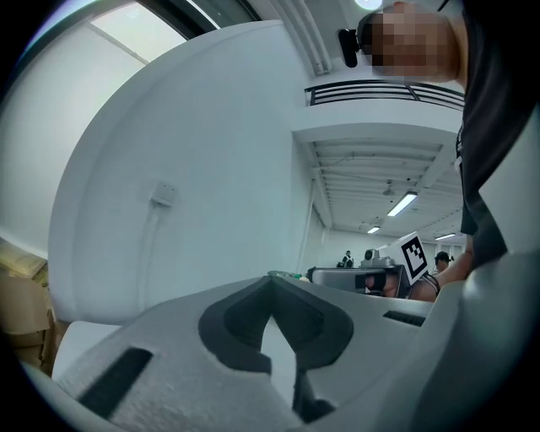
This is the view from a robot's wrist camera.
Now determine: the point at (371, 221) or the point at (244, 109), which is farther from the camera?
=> The point at (371, 221).
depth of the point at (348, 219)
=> 4.45 metres.
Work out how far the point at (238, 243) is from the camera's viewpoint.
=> 0.80 metres.
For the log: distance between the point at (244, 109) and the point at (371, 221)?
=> 5.15 metres.
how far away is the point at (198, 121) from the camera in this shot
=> 0.48 metres.
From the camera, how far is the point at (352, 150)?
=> 1.57 metres.
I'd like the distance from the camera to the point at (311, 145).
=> 1.63 metres.
